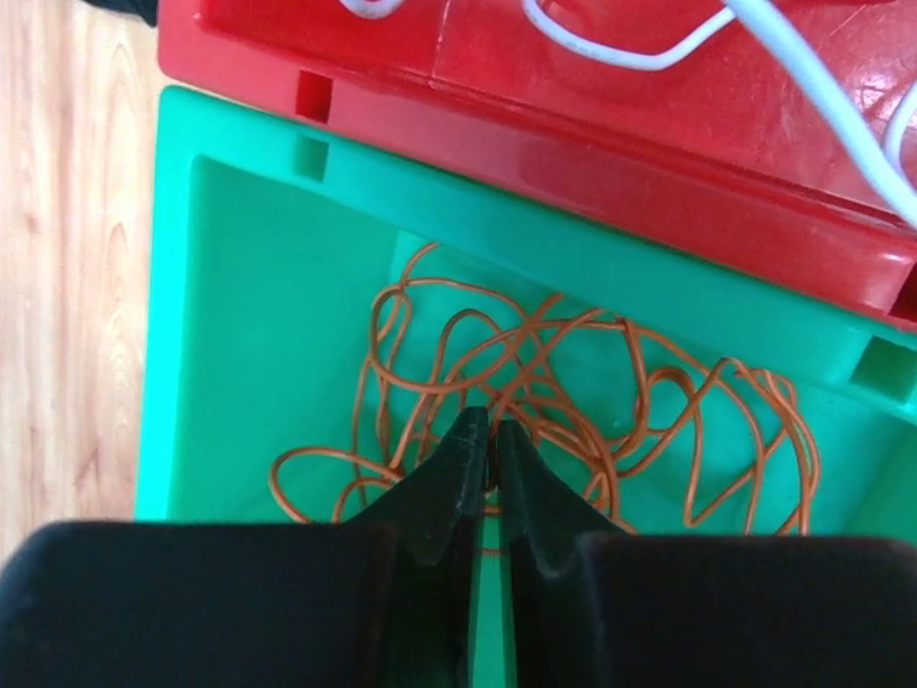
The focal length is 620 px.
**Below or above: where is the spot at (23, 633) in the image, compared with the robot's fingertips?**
below

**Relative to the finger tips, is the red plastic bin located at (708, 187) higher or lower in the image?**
higher

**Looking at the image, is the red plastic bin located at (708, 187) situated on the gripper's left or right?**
right

